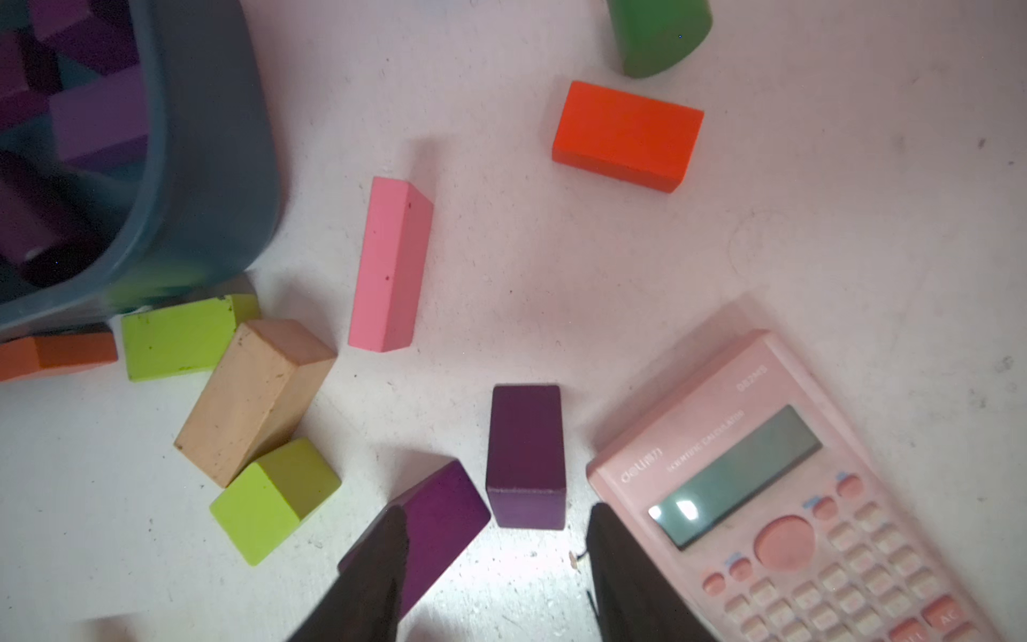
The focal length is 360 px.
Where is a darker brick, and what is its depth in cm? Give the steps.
Location: (524, 456)
Edges: (487, 457), (564, 457)
Apparent span = 564 − 487 = 77 px
Actual span ≈ 2.9 cm
Distance = focal length × actual span / apparent span = 360 × 2.9 / 77 = 13.6 cm
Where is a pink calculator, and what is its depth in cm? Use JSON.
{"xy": [779, 501], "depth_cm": 13.1}
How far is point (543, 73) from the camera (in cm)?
15.3
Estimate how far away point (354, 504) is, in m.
0.172
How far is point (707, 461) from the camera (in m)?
0.132
